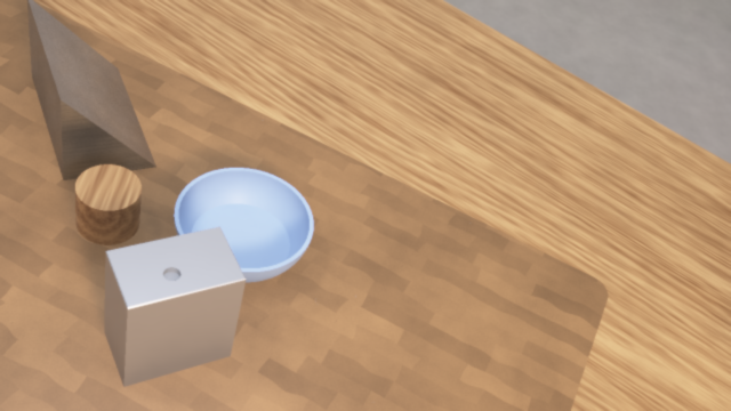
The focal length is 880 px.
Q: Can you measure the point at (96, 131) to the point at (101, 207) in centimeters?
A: 5.9
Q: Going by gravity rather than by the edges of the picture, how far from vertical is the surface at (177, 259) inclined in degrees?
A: 90
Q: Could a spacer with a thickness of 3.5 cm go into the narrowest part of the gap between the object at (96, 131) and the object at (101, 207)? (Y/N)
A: N
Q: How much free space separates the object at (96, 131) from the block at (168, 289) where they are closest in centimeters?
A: 12.2
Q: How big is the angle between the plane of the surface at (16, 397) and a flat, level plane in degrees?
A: 0
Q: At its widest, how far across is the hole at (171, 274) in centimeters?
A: 0.9
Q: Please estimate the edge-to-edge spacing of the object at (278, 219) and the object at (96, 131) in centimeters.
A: 4.8
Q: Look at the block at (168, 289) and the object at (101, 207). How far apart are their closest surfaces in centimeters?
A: 6.2
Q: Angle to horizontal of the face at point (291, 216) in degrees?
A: 62
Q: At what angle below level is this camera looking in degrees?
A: 45
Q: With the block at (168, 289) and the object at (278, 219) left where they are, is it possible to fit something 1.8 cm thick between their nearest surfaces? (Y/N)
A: N
